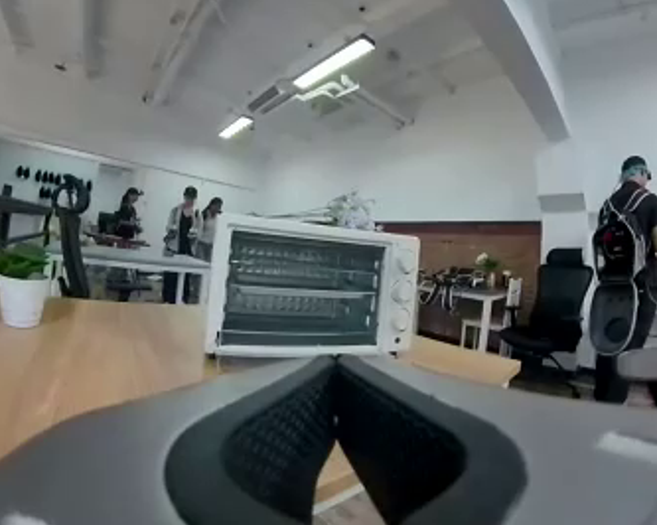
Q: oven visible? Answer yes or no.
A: yes
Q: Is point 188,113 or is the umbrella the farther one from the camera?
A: not in frame
